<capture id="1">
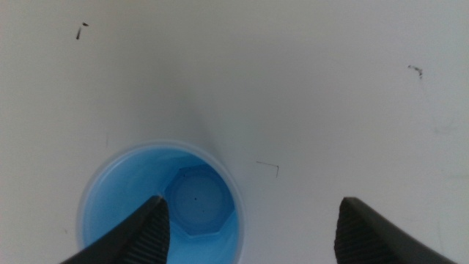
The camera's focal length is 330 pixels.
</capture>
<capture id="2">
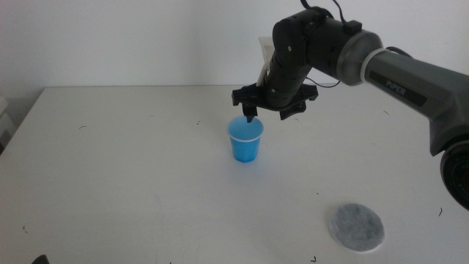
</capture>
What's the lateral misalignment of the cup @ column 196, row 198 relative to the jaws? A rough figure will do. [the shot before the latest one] Lining my fingers up with the cup @ column 196, row 198 takes a sideways move of 31 millimeters to the left.
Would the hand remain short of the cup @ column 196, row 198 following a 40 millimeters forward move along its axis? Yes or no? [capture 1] yes
